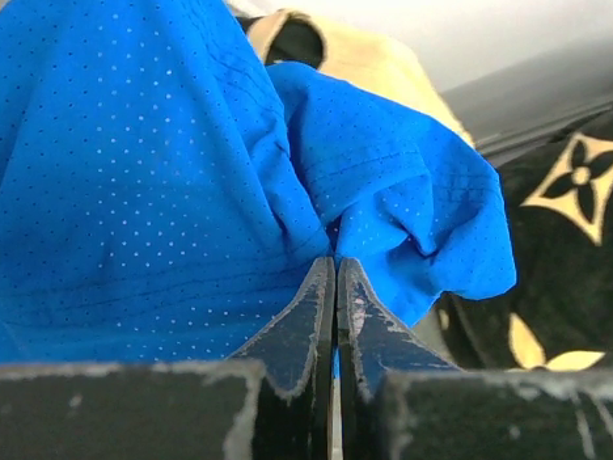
Tell me if the surface at [445, 59] is beyond 1800 millimeters from the camera.
Options: No | Yes
-> No
Tell me if the surface at [417, 237] is beyond 300 millimeters from the camera.
Options: No | Yes
-> No
Tell me if the surface at [129, 268] is beyond 70 millimeters from the camera.
Options: No | Yes
-> Yes
